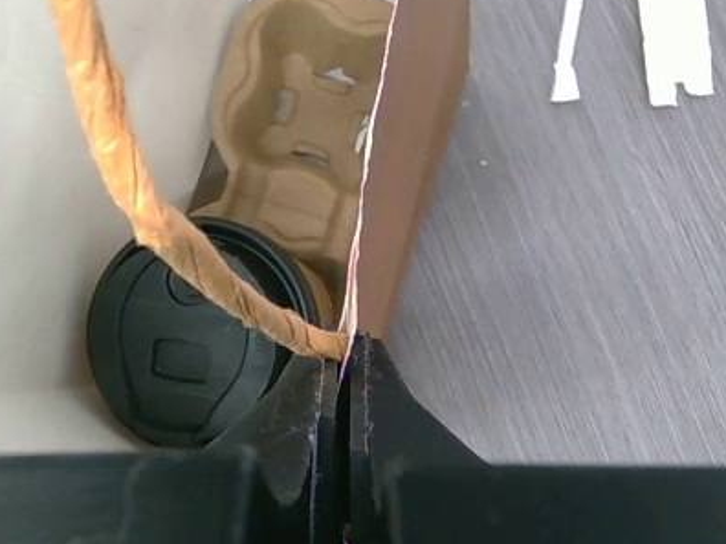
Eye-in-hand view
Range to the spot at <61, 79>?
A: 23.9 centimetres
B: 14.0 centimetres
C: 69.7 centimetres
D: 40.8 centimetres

A

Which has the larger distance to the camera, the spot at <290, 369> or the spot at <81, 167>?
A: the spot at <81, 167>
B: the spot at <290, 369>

A

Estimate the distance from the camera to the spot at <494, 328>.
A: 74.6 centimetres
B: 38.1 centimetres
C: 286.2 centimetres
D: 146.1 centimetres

B

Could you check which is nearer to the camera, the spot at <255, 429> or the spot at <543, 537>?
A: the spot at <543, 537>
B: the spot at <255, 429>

A

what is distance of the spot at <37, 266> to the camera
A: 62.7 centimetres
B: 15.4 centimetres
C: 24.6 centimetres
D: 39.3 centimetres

C

